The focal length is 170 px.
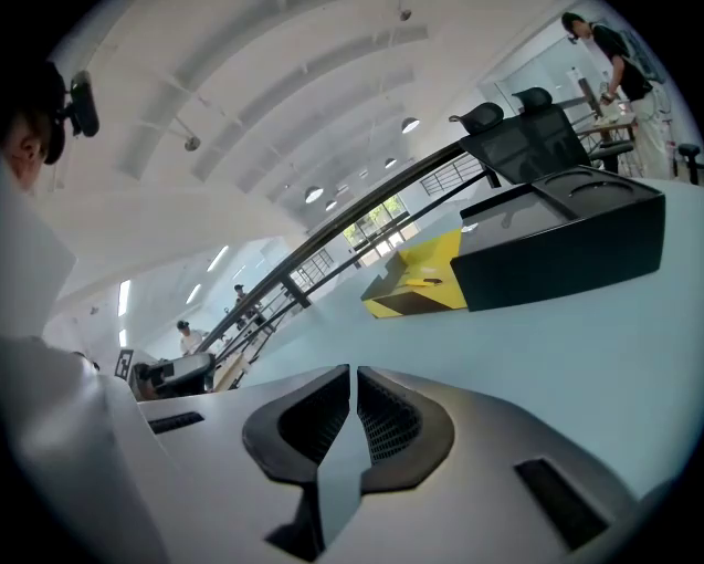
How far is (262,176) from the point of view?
3.72 meters

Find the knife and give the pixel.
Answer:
(433, 283)

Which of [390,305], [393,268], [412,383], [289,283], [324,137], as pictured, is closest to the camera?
[412,383]

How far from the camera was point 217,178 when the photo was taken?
2791 millimetres

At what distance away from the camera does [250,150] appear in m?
2.80

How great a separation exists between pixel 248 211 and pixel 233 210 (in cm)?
50.2

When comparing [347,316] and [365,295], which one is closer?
[365,295]

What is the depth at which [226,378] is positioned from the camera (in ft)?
2.69

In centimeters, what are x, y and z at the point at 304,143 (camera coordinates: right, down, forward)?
(-123.0, -359.4, 351.8)

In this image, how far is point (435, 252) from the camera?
1.175 ft

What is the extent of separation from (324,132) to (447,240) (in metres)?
5.08

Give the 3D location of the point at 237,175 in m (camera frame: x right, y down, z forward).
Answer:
(-2.746, -2.555, 3.137)

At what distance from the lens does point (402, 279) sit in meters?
0.38

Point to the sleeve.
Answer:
(563,248)

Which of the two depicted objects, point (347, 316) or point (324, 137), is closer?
point (347, 316)

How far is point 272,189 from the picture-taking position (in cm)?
441.0

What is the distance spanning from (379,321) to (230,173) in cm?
465.5

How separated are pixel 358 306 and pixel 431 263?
21.0 centimetres

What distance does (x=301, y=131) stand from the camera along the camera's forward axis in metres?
3.12
